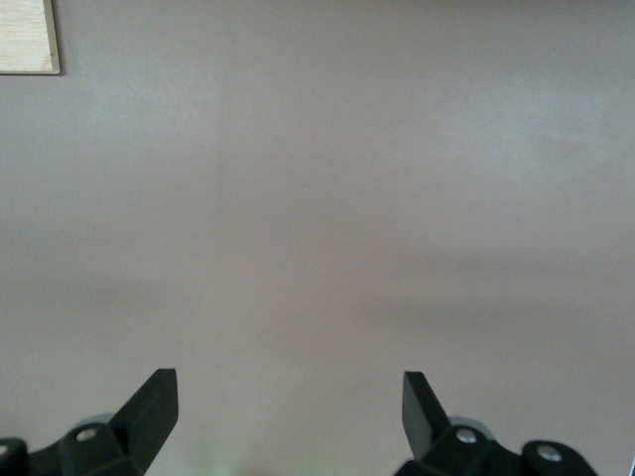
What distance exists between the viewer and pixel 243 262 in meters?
0.592

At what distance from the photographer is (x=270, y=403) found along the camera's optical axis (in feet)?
2.125

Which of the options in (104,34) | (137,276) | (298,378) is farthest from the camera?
(298,378)

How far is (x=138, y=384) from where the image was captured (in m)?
0.635

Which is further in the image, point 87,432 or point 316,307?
point 316,307

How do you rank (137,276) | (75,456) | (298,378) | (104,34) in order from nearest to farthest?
(75,456)
(104,34)
(137,276)
(298,378)

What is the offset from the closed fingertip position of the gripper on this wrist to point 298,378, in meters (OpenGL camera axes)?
(-0.026, -0.171, -0.474)

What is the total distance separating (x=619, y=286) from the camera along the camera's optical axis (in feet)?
2.007

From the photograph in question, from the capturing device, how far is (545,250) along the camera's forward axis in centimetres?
59.7

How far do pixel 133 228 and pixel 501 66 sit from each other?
585 millimetres

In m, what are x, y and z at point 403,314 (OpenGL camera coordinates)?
(0.134, -0.121, -0.616)

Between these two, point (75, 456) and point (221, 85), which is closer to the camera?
point (75, 456)

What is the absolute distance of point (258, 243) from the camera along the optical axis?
58.6cm

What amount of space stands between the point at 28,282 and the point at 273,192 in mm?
409

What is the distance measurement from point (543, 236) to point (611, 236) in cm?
10.9

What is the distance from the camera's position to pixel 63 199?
1.858 feet

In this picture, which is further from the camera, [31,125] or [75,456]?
[31,125]

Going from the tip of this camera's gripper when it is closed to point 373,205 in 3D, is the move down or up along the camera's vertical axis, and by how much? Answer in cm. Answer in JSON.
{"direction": "up", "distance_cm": 11.0}

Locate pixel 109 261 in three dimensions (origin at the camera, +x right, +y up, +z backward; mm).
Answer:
(-324, -34, -589)

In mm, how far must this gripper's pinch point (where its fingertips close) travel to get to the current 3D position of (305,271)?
434

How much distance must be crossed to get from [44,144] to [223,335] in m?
0.387

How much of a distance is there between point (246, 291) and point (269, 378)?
157mm

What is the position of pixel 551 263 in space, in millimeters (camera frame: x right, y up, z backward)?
(365, -38, -601)

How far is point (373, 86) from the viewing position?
0.539 m

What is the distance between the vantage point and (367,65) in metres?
0.533

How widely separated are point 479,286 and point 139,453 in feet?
1.896

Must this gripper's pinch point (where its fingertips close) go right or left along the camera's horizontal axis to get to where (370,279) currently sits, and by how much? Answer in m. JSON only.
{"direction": "right", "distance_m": 0.090}
